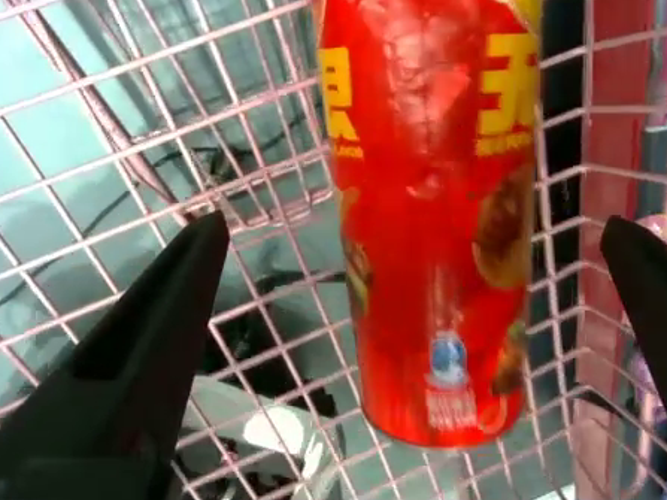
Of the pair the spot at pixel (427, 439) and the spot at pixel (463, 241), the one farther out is the spot at pixel (427, 439).
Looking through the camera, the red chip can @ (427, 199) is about 5.1 in away.
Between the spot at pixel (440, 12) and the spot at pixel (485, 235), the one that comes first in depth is the spot at pixel (440, 12).
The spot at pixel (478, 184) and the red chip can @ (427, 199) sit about 0.6 in from each other.
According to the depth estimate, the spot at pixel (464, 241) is 5.2 in from the camera.
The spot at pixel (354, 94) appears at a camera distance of 5.0 in.
